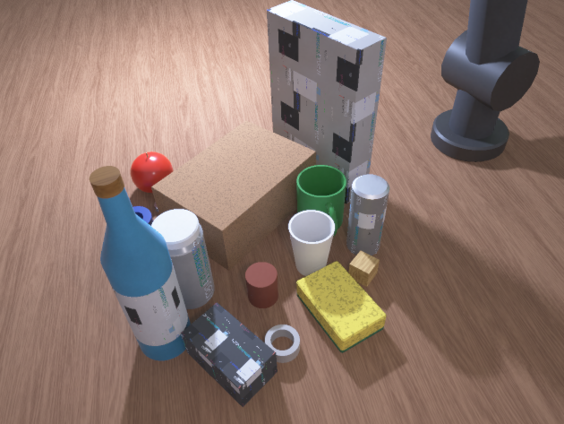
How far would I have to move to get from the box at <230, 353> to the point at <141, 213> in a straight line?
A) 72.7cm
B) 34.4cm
B) 34.4cm
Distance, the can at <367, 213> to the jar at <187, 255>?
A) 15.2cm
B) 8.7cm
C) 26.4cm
C) 26.4cm
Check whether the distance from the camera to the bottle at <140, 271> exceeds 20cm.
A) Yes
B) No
A) Yes
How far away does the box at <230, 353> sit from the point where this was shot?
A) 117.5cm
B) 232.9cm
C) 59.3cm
C) 59.3cm
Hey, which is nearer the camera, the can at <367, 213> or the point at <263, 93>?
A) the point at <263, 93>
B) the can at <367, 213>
B) the can at <367, 213>
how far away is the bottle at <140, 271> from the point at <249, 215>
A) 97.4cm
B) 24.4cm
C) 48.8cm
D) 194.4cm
B) 24.4cm
